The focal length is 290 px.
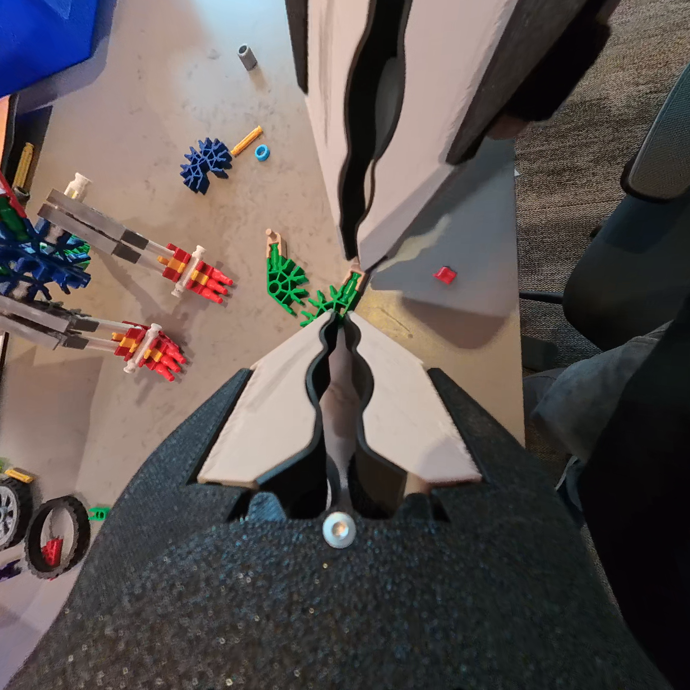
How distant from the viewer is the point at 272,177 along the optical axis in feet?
0.606

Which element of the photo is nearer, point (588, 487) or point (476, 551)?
point (476, 551)

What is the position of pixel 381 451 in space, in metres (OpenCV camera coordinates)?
(0.009, 0.026, 0.069)

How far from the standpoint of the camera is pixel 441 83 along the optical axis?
0.075 metres

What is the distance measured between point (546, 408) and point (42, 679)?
0.470 metres

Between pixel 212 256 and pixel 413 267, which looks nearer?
pixel 413 267

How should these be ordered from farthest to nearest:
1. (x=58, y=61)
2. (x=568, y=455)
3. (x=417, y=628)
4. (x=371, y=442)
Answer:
(x=568, y=455)
(x=58, y=61)
(x=371, y=442)
(x=417, y=628)

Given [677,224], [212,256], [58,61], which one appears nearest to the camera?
[212,256]

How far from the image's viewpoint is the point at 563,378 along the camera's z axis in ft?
1.233

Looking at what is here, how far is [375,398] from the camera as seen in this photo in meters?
0.084

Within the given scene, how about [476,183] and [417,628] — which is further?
[476,183]

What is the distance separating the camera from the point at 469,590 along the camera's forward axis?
44mm

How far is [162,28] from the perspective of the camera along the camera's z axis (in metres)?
0.241

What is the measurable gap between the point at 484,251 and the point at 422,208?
0.055m

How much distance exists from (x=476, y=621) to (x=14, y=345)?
1.136 feet

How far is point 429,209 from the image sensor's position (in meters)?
0.152

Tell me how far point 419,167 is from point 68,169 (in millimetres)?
320

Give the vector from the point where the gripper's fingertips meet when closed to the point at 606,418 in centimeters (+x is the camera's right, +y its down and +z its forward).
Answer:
(25.2, 8.6, 12.7)

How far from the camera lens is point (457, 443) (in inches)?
2.81

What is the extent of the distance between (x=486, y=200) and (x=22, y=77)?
1.460 feet

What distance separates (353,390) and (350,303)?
45 millimetres

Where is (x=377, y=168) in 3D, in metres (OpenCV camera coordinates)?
(0.011, -0.061, 0.099)

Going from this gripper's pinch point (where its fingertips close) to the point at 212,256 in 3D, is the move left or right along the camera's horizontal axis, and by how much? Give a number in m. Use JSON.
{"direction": "left", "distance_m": 0.087}

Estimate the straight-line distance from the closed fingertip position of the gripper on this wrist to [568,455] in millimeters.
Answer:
1043

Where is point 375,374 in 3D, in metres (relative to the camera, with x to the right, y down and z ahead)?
(0.010, 0.009, 0.094)

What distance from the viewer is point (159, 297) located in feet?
0.646

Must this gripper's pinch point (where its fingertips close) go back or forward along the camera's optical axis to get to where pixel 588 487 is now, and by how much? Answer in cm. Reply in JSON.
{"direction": "forward", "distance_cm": 6.3}
